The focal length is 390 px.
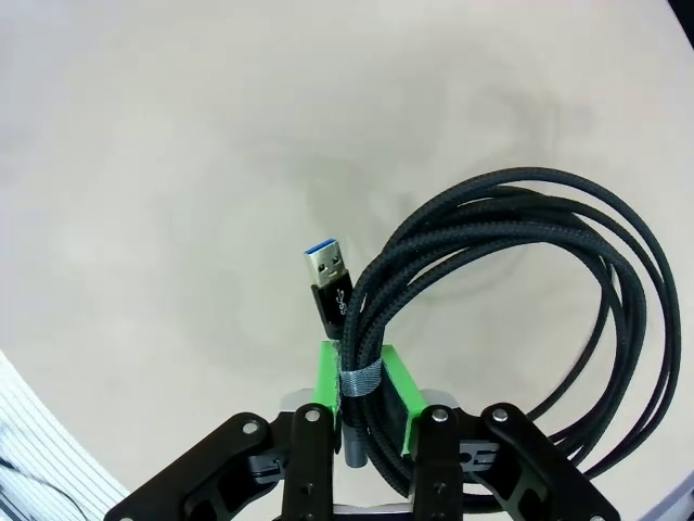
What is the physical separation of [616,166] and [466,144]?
0.106 metres

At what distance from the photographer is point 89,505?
10.79 inches

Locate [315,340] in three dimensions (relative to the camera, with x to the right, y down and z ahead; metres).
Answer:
(-0.020, 0.041, 0.228)

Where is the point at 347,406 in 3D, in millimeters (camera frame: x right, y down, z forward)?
(-1, 51, 142)

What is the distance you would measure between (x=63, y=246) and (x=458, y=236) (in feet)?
0.778

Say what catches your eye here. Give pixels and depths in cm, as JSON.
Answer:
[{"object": "blue-tongued USB plug", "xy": [328, 275], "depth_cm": 13.5}]

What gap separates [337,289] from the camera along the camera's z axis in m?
0.139

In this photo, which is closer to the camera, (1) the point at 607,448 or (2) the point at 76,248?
(2) the point at 76,248

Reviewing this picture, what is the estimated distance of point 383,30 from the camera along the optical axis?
0.183m

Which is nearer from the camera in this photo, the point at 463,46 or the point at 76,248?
the point at 463,46

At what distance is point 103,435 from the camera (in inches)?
9.76

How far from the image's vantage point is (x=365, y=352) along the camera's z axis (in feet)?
0.444

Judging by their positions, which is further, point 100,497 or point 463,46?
point 100,497

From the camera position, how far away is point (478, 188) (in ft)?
0.419

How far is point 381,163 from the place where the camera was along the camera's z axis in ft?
0.664

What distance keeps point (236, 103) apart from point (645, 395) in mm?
371

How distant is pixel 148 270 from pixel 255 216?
0.248ft

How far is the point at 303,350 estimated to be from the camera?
22.9 centimetres
